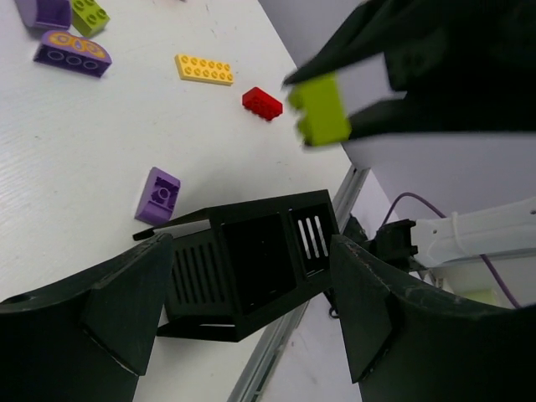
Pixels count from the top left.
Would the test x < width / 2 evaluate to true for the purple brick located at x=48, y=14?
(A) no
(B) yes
(B)
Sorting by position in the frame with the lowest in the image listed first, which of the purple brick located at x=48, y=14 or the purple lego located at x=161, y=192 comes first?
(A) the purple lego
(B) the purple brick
(A)
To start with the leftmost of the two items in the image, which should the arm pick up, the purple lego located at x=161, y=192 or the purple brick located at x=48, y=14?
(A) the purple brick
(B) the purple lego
(A)
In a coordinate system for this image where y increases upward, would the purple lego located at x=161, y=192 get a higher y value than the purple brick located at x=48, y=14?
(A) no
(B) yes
(A)
